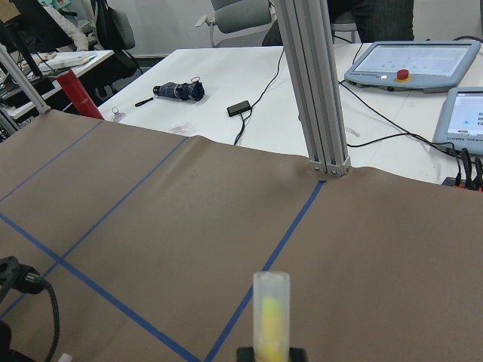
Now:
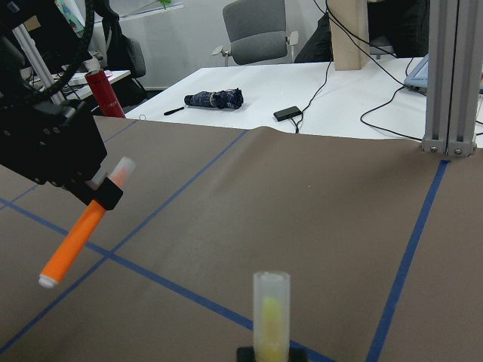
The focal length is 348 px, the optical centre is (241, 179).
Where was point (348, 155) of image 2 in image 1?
[255, 170]
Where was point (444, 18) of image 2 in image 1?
[298, 73]
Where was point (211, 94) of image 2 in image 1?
[175, 86]
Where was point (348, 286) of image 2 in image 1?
[216, 293]
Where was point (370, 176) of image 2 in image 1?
[264, 192]
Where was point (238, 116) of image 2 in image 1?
[197, 110]
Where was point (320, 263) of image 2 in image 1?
[204, 273]
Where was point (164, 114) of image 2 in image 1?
[135, 105]
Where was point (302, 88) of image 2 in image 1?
[258, 78]
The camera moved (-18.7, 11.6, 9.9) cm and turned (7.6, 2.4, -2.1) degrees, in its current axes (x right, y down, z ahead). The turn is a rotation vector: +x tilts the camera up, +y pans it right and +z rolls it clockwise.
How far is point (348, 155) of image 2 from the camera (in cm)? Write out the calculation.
Same point in image 1: (255, 170)
Lens distortion: small
With the camera's turn undone = (255, 170) rotated by (-7.6, -2.4, 2.1) degrees = (240, 217)
Parallax in x = 240 - 348 = -108 px
Pixels from centre = 240 - 241 = -1 px
Depth = (focal length × move right - pixels from centre × move ahead) / parallax = (348 × (-18.7) - (-1) × 9.9) / (-108) = (-6507.6 - (-9.9)) / (-108) = -6497.7 / (-108) = 60.2 cm
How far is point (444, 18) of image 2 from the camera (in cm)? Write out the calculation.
Same point in image 1: (298, 73)
Lens distortion: small
With the camera's turn undone = (298, 73) rotated by (-7.6, -2.4, 2.1) degrees = (284, 124)
Parallax in x = 284 - 444 = -160 px
Pixels from centre = 284 - 241 = 43 px
Depth = (focal length × move right - pixels from centre × move ahead) / parallax = (348 × (-18.7) - 43 × 9.9) / (-160) = (-6507.6 - 425.7) / (-160) = -6933.3 / (-160) = 43.3 cm
